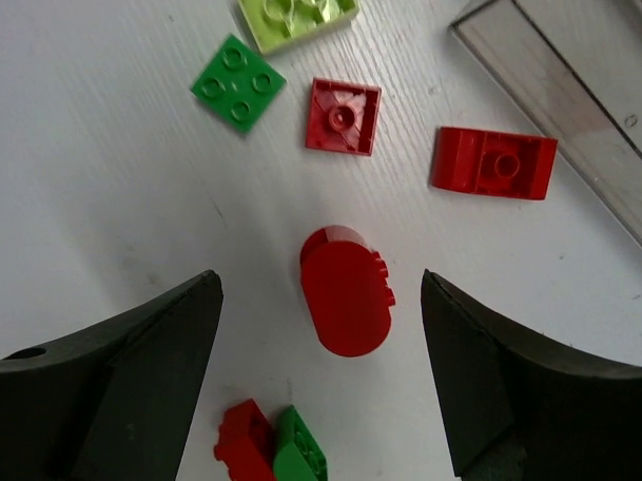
[request] To push the red square plastic brick at (343, 112) away from the green brick at (237, 85), should I put my hand on the left or right side of the red square plastic brick at (343, 112), as seen from the camera?
[A] left
[B] right
[reply] [A]
[request] With x increasing rightward, is the step dx from the image centre to the red lego at (477, 161) positive?
[A] yes
[B] no
[reply] [A]
[request] Which way, right or left, should the red lego at (477, 161) be pushed, as seen from the camera, to bring it to the middle of the picture?
[A] right
[B] left
[reply] [B]
[request] One person says the green brick at (237, 85) is left of the red square plastic brick at (343, 112) in the camera view; another says right. Which word did the correct person use: left or right?
[A] right
[B] left
[reply] [B]
